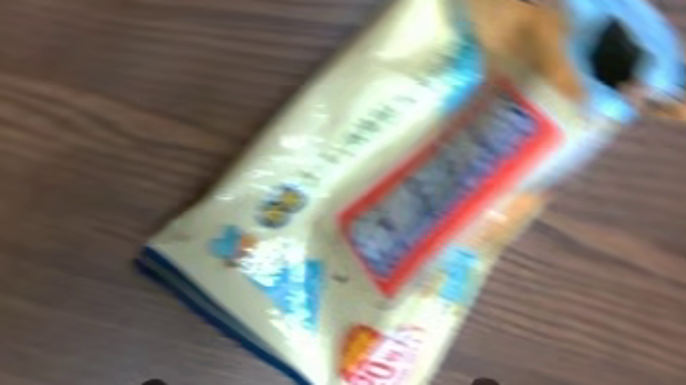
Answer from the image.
Where along the depth axis is the spot at [109, 182], counting from the camera?
Answer:
~27cm
Guess how far the spot at [615, 360] is from the lens.
Answer:
~30cm
How far is the spot at [4, 340] from where the picture was taken?
Answer:
~28cm
I want to know how far the spot at [348, 265] is from the camera.
Answer:
~24cm
At what distance from the camera does the spot at [20, 277] appear?
Answer:
~28cm
